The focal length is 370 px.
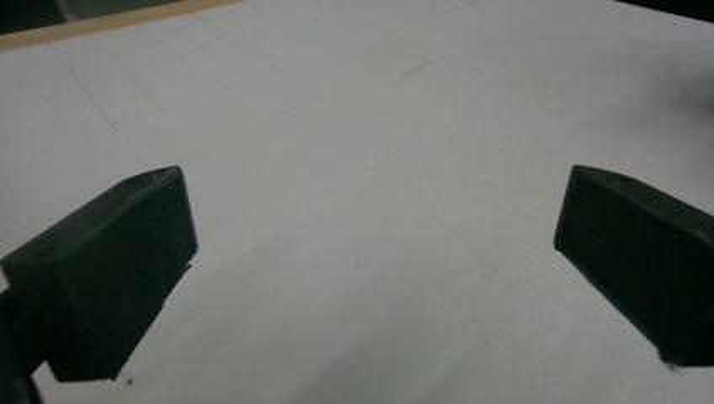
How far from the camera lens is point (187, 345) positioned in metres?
0.133

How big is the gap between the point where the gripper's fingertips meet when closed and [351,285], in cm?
6.1

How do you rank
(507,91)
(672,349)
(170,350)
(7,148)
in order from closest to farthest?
(672,349)
(170,350)
(7,148)
(507,91)

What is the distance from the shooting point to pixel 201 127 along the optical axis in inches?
8.88

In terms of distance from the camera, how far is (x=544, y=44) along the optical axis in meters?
0.336

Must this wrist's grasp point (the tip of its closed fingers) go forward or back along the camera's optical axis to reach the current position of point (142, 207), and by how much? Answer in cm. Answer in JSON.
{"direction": "back", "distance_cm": 3.9}

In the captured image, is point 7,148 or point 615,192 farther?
point 7,148

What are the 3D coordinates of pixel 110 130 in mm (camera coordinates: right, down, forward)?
(-150, -44, 220)

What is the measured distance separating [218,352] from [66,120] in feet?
0.632

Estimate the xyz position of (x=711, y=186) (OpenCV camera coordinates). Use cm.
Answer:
(20.0, -0.9, 20.5)

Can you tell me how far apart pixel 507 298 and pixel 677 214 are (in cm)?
9.5

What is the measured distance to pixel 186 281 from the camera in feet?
0.495

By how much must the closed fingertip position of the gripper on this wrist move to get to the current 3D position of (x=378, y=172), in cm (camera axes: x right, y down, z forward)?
(0.7, -1.2, 9.5)

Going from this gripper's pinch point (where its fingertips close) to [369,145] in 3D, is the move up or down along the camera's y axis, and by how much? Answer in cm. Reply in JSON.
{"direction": "up", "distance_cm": 2.9}

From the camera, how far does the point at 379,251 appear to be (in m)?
0.166

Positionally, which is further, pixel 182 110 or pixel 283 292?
pixel 182 110

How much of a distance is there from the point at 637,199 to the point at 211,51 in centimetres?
31.3

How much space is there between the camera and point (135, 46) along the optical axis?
300mm

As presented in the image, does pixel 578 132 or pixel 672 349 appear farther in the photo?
pixel 578 132

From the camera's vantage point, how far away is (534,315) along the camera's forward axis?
0.481 ft

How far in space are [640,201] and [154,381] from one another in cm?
14.8

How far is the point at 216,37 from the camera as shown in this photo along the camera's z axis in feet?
1.041

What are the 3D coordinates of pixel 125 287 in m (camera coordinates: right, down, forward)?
(-0.041, 0.015, 0.063)

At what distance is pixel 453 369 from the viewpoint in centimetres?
13.1

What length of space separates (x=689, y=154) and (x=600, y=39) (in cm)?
18.1

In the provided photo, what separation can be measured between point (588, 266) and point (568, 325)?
0.265 feet

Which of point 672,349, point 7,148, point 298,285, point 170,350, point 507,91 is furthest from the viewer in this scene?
point 507,91
